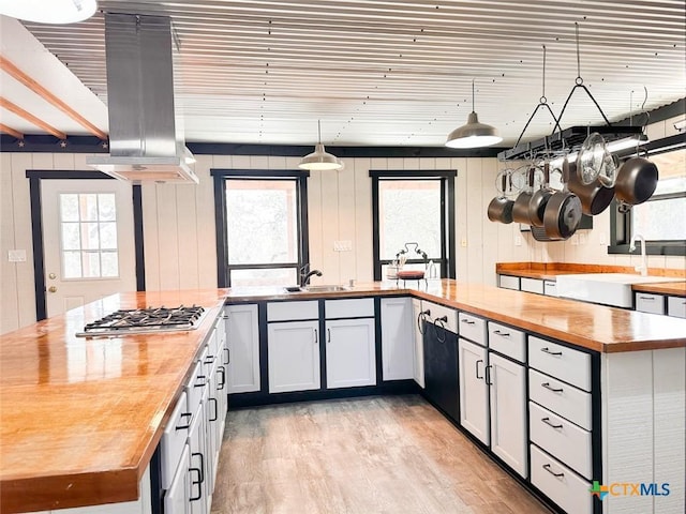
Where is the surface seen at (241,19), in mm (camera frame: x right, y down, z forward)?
(-495, -1159, 2242)

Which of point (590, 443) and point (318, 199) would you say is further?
point (318, 199)

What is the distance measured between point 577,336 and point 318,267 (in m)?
3.70

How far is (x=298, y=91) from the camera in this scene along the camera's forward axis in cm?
340

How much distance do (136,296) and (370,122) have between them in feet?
8.28

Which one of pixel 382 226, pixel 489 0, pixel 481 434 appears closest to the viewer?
pixel 489 0

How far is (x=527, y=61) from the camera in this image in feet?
9.46

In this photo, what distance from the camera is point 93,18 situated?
2195 millimetres

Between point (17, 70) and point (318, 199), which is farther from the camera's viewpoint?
point (318, 199)

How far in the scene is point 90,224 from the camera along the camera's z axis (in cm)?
464

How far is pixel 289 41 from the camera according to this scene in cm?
252

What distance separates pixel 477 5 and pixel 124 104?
1.78m

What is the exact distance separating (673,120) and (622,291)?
1601mm

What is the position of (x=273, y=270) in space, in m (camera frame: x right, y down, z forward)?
(-0.79, 0.15, 5.25)

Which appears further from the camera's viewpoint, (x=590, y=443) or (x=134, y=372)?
(x=590, y=443)

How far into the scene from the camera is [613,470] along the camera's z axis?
1.65m

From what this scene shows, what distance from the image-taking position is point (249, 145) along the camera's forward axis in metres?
5.00

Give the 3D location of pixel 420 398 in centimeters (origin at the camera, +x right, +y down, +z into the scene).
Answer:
(60, 110, 356)

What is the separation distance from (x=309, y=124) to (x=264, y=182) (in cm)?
112

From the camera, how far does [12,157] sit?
14.7 ft

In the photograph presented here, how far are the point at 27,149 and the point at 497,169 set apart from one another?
16.6 feet

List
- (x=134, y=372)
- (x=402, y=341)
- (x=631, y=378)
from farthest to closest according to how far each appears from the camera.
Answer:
(x=402, y=341), (x=631, y=378), (x=134, y=372)

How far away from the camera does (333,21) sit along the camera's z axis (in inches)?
90.0
